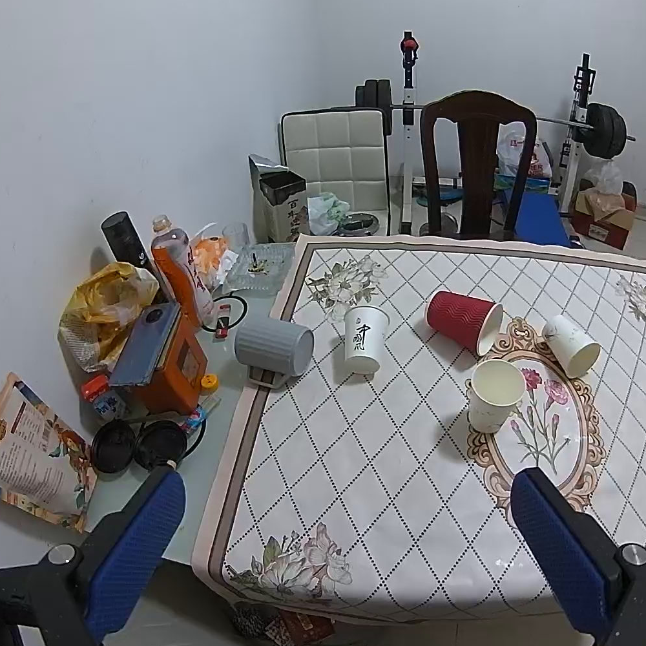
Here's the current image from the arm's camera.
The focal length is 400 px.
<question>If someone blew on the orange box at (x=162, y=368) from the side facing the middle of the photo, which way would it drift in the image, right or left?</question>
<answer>left</answer>
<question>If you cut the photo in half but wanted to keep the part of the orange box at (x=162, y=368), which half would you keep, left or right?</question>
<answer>left</answer>
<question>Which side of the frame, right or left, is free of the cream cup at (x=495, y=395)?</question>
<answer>left</answer>
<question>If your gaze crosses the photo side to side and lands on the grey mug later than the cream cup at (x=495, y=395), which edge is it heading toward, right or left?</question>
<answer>left</answer>
